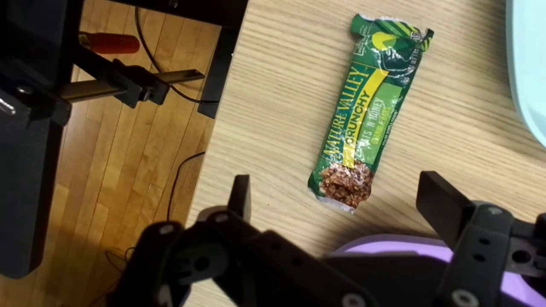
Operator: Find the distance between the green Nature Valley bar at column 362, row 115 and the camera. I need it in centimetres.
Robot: 20.0 cm or so.
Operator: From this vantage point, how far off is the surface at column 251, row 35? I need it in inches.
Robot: That's 8.7 in.
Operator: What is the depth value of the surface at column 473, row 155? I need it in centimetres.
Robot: Maybe 22.1 cm.
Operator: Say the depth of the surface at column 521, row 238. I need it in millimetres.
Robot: Close to 107 mm.
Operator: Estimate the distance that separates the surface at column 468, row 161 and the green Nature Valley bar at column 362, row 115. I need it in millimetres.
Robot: About 90 mm apart.
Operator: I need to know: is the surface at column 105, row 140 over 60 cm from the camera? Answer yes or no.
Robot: yes
